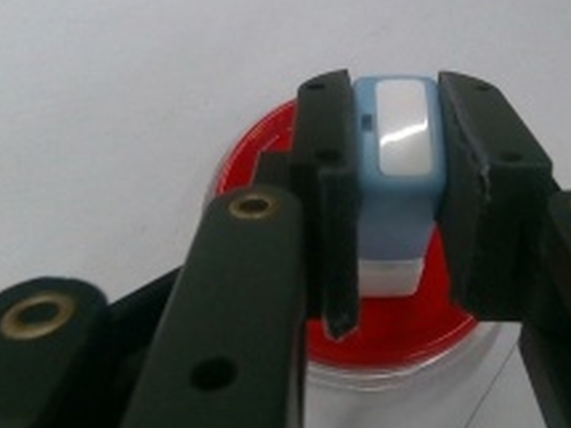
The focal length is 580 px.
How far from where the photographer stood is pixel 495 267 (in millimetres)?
81

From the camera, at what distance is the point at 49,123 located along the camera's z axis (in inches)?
6.83

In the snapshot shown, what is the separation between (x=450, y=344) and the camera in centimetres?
12.8

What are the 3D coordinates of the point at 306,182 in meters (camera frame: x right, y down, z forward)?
(0.003, -0.005, 0.083)

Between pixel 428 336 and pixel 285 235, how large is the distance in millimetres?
70

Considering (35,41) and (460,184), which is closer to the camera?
(460,184)

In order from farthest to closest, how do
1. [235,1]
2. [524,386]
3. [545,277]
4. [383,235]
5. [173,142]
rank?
1. [235,1]
2. [173,142]
3. [524,386]
4. [383,235]
5. [545,277]

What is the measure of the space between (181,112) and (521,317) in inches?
4.71

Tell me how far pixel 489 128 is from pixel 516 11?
4.98 inches

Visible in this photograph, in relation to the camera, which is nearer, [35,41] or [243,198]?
[243,198]

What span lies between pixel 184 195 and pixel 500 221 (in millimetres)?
102

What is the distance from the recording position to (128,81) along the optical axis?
179mm

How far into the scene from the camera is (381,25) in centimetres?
18.6

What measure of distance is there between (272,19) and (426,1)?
0.175ft

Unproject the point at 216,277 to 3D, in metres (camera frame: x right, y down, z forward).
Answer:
(-0.007, 0.007, 0.064)

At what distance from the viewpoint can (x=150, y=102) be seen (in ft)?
0.576

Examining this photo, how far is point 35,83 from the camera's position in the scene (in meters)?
0.180

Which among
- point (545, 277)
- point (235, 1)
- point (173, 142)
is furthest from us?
point (235, 1)

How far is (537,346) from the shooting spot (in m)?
0.078

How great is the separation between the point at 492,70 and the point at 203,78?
3.60 inches

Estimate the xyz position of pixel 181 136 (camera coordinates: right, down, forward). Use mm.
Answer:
(-29, -22, 170)

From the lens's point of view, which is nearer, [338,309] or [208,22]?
[338,309]

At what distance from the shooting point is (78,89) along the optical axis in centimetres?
17.9
